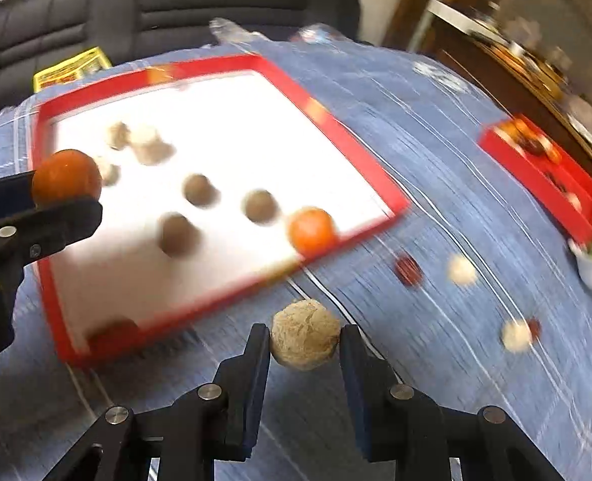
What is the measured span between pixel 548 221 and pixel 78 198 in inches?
20.39

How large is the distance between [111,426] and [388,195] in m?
0.243

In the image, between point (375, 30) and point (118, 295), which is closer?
point (118, 295)

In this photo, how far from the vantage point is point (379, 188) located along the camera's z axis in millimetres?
254

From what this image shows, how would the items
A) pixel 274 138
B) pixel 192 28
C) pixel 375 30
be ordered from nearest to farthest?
pixel 274 138 < pixel 192 28 < pixel 375 30

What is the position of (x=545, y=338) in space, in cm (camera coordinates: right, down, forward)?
(25.2, 9.4, 22.6)

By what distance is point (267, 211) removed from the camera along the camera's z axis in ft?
0.702

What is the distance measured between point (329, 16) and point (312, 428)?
1321 millimetres

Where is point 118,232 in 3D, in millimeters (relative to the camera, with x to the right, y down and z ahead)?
(-122, -7, 188)

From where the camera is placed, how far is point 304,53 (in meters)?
0.411

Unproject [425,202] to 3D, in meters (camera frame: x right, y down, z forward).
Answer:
(0.125, -0.039, 0.283)

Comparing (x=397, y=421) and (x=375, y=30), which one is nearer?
(x=397, y=421)

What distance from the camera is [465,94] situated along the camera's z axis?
487mm

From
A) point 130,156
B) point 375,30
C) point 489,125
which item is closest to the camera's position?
point 130,156

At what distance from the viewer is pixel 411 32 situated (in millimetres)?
1129

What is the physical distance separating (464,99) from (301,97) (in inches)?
14.70

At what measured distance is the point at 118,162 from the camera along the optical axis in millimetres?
221

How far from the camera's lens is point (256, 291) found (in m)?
0.191

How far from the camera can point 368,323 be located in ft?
0.648

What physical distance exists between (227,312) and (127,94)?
261mm

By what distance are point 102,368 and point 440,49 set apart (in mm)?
1273

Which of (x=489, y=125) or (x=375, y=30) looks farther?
(x=375, y=30)

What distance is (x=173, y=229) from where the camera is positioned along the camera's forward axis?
6.99 inches
